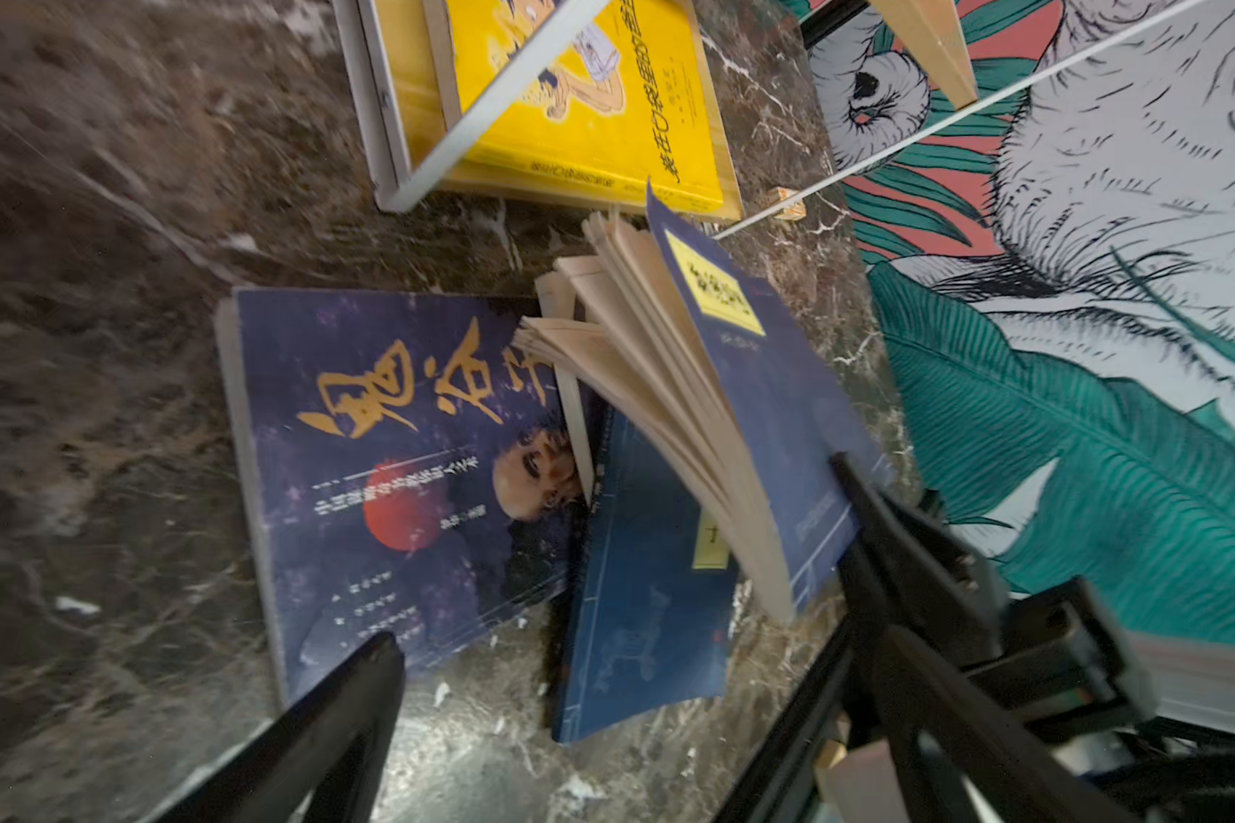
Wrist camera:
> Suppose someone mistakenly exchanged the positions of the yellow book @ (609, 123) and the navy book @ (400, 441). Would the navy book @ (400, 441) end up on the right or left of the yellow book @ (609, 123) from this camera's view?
right
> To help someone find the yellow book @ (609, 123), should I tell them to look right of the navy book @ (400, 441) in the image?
yes
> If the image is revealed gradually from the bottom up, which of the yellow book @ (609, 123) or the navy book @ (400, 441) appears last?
the yellow book
